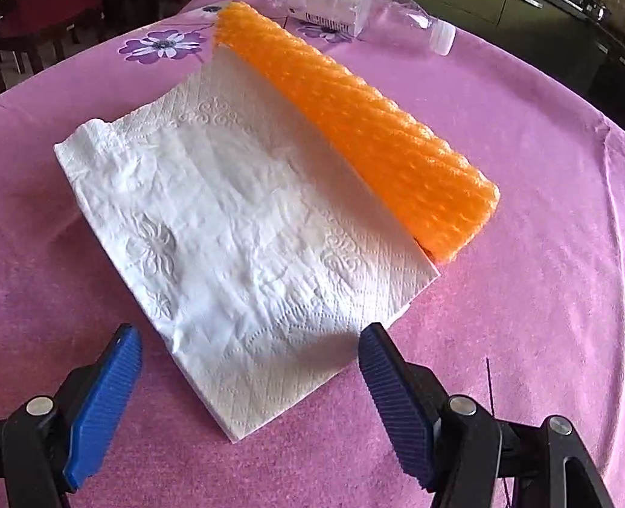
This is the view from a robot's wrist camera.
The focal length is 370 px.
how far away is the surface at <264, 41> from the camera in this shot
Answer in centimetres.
13

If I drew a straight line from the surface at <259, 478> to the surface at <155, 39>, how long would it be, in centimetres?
33

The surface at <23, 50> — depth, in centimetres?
99

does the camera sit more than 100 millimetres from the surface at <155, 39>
yes

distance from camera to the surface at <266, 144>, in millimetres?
133

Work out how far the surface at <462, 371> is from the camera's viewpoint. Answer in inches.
5

